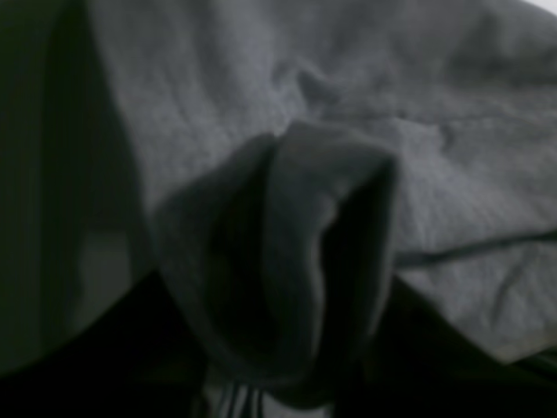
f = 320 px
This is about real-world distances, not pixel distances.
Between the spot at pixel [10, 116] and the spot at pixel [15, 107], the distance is 0.003m.
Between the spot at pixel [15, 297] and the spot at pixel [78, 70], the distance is 0.075m.
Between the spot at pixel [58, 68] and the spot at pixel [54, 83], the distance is 0.005m.
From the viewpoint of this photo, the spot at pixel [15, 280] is 0.101m away.
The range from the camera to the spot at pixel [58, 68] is 0.096m.
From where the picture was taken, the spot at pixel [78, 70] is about 0.097m away.
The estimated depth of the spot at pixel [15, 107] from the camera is 0.096m.
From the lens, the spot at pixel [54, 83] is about 0.097m away.
